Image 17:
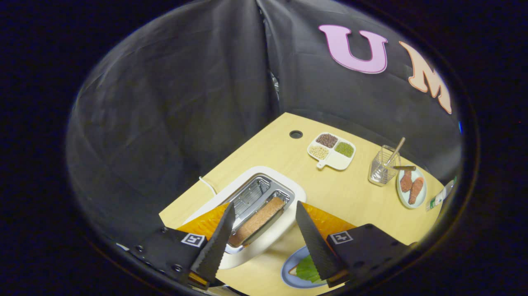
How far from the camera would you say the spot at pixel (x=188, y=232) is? 70 mm
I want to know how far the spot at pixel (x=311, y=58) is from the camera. 464 mm
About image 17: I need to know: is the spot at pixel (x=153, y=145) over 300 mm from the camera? yes
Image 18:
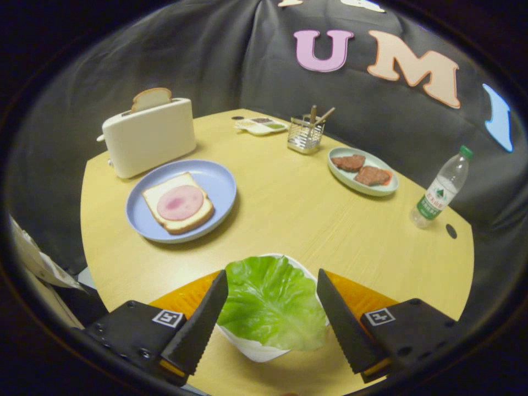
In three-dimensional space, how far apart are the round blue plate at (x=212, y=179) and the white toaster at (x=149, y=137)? 194 mm
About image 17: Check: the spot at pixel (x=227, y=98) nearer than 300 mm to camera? no
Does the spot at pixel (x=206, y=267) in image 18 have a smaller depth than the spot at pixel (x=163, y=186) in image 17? yes
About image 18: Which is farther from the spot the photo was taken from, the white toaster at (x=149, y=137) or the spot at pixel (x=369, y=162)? the spot at pixel (x=369, y=162)
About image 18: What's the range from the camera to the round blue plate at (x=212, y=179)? 361 mm
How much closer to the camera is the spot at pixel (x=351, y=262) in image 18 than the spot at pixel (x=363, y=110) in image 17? 236 mm
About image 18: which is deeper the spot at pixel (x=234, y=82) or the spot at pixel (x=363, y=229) the spot at pixel (x=234, y=82)
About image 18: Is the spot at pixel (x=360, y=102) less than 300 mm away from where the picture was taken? no
